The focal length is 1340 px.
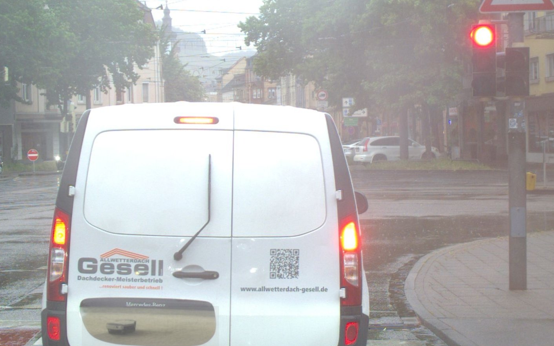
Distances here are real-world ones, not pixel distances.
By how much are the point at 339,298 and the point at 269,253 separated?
42 centimetres

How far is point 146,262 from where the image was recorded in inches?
272

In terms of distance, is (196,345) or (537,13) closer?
(196,345)

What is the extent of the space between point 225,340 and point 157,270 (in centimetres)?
50

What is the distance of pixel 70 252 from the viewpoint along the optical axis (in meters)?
6.90

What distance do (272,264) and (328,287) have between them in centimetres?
31

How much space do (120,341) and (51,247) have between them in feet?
1.98

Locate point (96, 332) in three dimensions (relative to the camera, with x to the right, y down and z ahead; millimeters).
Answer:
(-926, 814, 6870)

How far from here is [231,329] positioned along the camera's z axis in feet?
22.4

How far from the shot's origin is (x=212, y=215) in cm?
681

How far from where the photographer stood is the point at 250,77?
682 cm

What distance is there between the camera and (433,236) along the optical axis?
6.93m

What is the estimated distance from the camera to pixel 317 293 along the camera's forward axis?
685 centimetres

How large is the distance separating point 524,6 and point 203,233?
28.7ft

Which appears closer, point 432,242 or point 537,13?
point 432,242

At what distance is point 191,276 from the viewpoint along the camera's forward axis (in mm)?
6861

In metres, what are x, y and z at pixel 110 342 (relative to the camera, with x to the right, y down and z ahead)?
(-0.85, 0.86, 6.83)

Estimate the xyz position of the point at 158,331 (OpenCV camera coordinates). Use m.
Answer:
(-0.60, 0.80, 6.82)

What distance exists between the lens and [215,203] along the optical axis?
684 cm

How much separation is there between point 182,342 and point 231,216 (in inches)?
27.1
